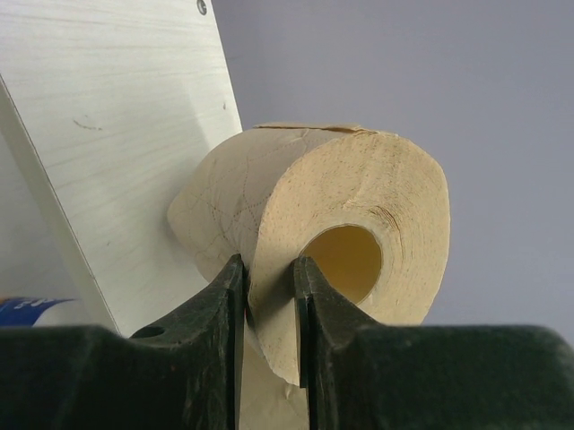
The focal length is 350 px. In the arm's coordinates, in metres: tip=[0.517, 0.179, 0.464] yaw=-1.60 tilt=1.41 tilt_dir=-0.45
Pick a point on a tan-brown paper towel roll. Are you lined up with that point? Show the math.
Tan-brown paper towel roll: pixel (347, 196)
Going straight down, the gripper lands at: (103, 268)
Offset right in the image ≈ -0.007 m, after correcting for the viewing angle (in raw pixels, the point is right of the landing spot)
Offset up in the image ≈ 0.022 m
Image right, in the arm's axes = (cos(yaw), sin(yaw)) = (cos(-1.60), sin(-1.60)) = (-0.029, -1.000)
Image up, in the arm's axes = (-sin(yaw), cos(yaw)) = (1.000, -0.029)
Move = offset right × image right + offset up × image up = -0.007 × (-0.029, -1.000) + 0.022 × (1.000, -0.029) = (0.022, 0.006) m
Goal = tip + move = (0.517, 0.179) + (0.022, 0.006) = (0.539, 0.185) m
Distance to move = √(0.022² + 0.006²) = 0.023 m
Lined up (within 0.02 m)? 0.023 ≥ 0.02, so no
